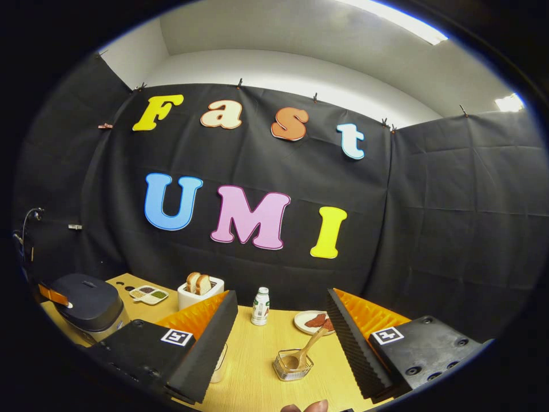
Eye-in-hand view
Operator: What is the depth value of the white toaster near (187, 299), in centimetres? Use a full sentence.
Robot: The camera sees the white toaster near (187, 299) at a depth of 50.3 centimetres.
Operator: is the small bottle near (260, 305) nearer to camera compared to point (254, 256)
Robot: yep
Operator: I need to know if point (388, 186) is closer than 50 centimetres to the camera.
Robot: nope
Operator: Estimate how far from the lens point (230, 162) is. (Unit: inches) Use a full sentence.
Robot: The z-distance from the camera to point (230, 162) is 35.8 inches.
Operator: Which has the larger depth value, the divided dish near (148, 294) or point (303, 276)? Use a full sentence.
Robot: Between the divided dish near (148, 294) and point (303, 276), the greater distance from the camera belongs to point (303, 276).
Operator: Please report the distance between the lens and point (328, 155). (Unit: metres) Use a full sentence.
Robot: From the lens, point (328, 155) is about 1.005 metres away.
